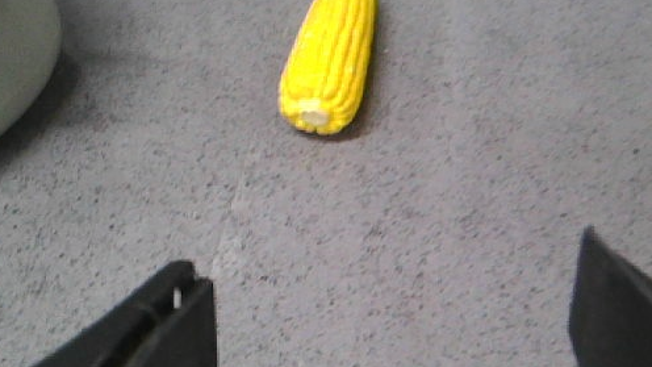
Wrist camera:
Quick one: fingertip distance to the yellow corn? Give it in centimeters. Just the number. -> 27.7
